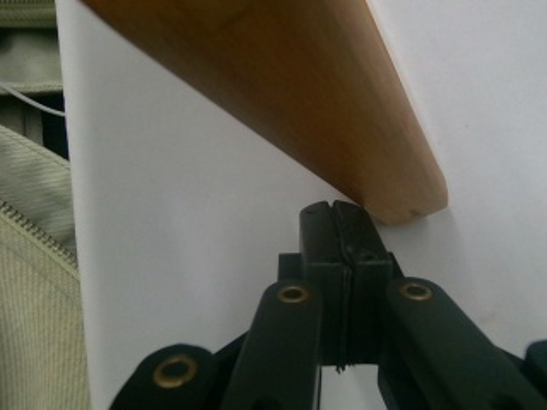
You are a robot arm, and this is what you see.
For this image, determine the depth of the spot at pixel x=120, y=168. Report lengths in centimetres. 15.1 centimetres
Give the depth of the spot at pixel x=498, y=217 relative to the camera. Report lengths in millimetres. 129 millimetres
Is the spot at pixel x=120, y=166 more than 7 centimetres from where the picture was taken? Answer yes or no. Yes
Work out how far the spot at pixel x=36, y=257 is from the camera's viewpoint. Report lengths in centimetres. 16.3 centimetres
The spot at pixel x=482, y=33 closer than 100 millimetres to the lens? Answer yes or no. No
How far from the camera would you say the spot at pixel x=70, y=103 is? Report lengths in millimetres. 165 millimetres
